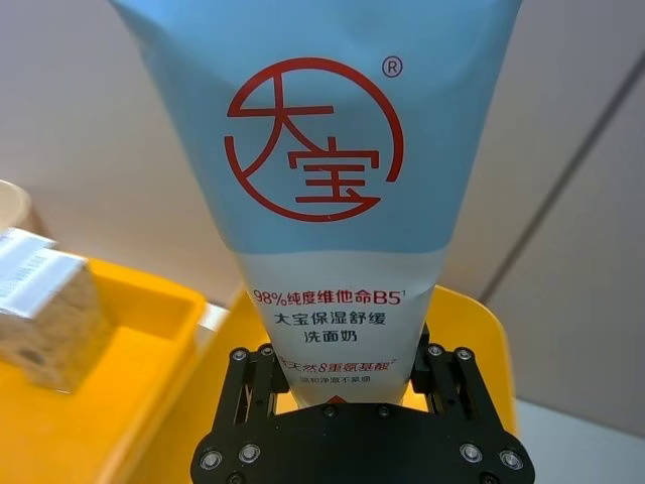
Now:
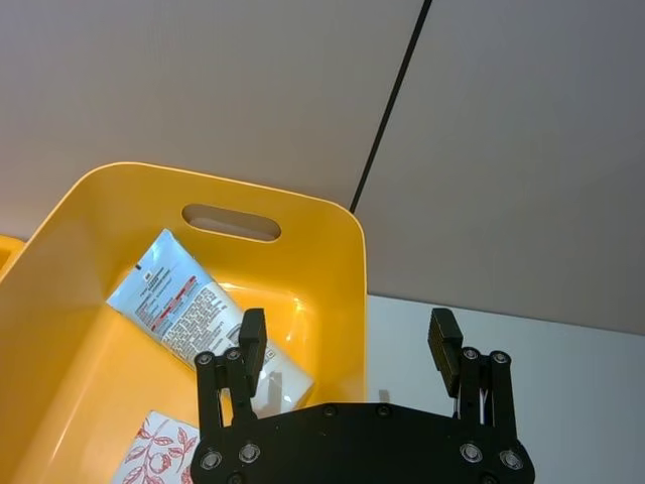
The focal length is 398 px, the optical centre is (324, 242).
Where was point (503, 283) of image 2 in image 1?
[621, 395]
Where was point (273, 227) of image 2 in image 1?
hidden
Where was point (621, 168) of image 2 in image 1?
out of view
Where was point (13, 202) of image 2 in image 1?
[186, 261]
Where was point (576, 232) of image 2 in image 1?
out of view
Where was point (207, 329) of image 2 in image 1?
hidden
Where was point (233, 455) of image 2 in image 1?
on the gripper
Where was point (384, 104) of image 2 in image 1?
[531, 217]
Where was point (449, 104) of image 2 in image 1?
[591, 223]
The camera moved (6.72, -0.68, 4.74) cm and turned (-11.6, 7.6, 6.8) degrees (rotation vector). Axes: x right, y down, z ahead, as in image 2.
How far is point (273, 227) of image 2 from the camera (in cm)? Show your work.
Match in image 1: hidden, so can't triangulate
Estimated depth ≈ 33.2 cm
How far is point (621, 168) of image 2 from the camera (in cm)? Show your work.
Match in image 1: out of view, so can't triangulate
Estimated depth ≈ 26.4 cm
